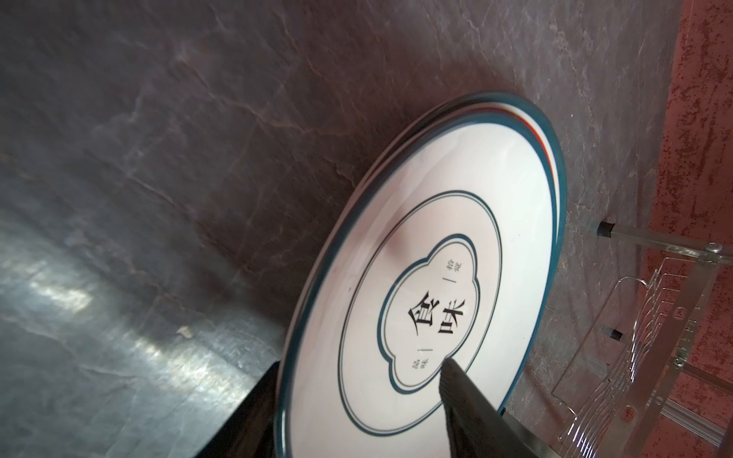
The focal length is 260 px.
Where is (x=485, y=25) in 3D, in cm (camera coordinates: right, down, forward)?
(6.4, -9.9, 13.5)

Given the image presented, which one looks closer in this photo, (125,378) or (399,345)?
(125,378)

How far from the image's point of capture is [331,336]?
0.103 m

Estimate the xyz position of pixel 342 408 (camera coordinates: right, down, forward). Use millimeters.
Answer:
(-10, 76, 115)

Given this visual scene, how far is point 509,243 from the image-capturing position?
0.541 feet

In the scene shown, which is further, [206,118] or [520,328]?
[520,328]

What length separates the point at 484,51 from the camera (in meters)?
0.138

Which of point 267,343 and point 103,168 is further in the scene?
point 267,343

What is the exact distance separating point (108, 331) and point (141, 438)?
0.045 m

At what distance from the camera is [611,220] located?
314mm

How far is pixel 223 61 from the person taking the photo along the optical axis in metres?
0.082

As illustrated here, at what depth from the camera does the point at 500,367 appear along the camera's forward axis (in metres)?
0.192

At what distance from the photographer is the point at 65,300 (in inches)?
3.01

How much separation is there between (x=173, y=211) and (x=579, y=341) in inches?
19.64

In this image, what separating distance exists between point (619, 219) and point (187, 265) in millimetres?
460

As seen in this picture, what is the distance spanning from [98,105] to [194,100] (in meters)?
0.023

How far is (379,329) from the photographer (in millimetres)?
124

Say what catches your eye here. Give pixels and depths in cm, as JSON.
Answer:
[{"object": "top plate", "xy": [456, 199], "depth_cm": 12.7}]
